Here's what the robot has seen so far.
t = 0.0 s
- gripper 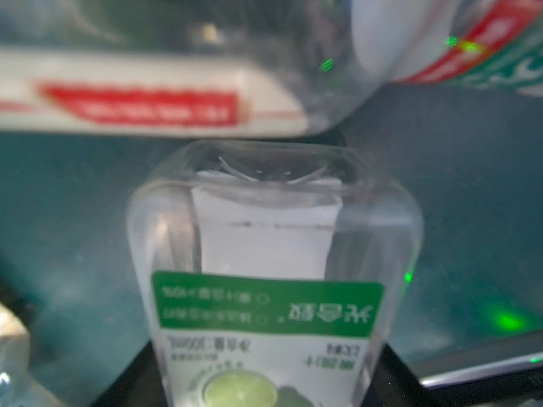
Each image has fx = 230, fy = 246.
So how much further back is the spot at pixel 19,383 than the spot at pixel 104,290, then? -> ~2.7cm
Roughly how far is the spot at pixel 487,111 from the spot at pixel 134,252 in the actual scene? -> ~14.1cm
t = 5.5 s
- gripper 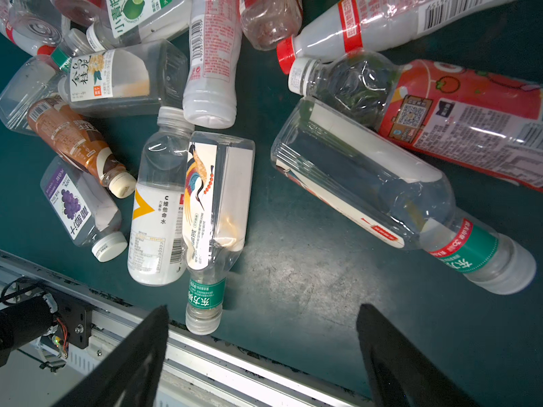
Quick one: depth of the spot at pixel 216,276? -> ~24.2cm
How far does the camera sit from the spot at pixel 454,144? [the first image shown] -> ~8.3cm
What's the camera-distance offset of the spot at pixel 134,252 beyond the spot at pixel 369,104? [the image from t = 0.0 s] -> ~2.2cm
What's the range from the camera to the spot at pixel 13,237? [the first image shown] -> ~9.3cm
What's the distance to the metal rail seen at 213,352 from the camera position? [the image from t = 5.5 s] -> ~30.4cm
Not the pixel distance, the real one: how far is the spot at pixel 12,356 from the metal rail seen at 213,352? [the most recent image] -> ~48.7cm
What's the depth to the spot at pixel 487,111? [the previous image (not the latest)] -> ~7.8cm
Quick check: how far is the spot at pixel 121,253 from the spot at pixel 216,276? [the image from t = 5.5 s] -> ~19.7cm
